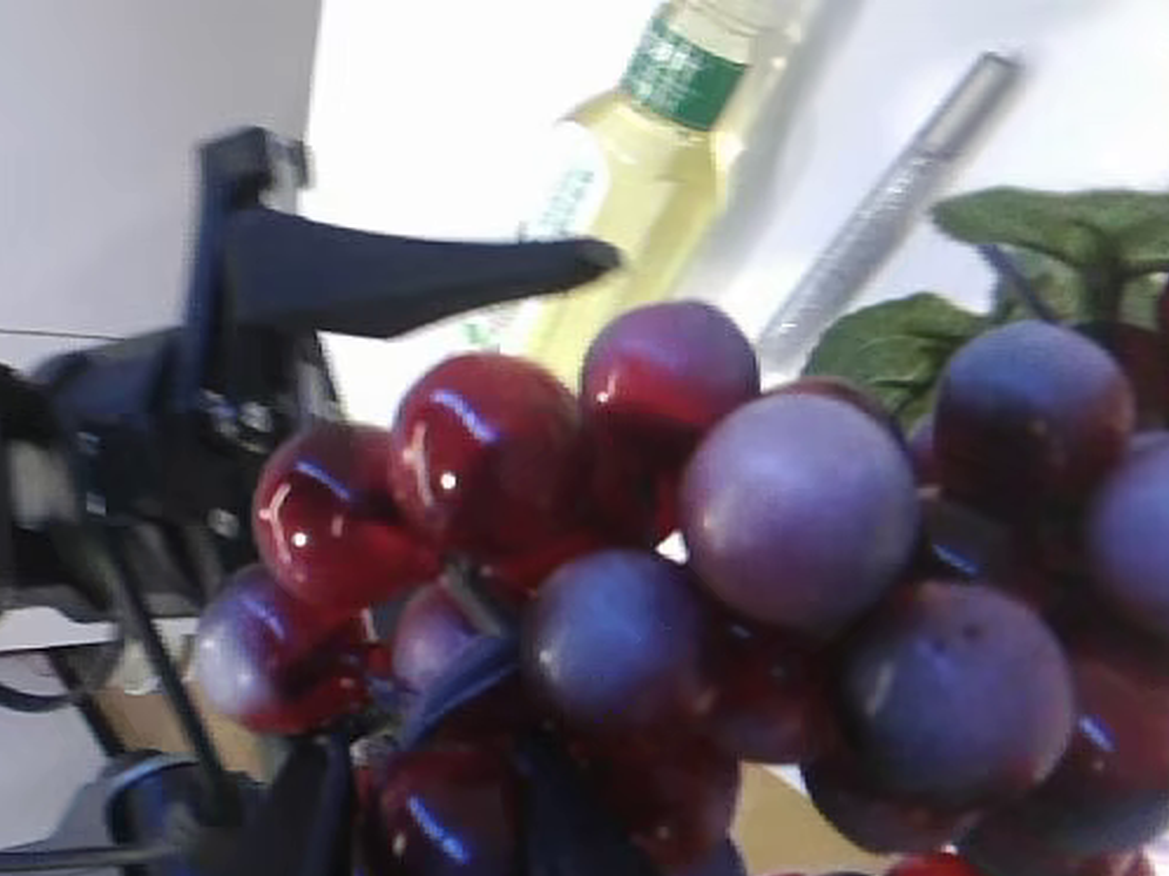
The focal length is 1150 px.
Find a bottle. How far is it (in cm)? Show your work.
Location: (637, 165)
Endpoints: (554, 142), (714, 216)
Span in the image = √((714 − 554)² + (216 − 142)²) = 176 px
True span ≈ 7.1 cm
Depth = focal length × true span ÷ span in the image = 1150 × 7.1 ÷ 176 = 46.4 cm
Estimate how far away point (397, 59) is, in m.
0.671
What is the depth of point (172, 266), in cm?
108.2
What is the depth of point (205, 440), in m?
0.262
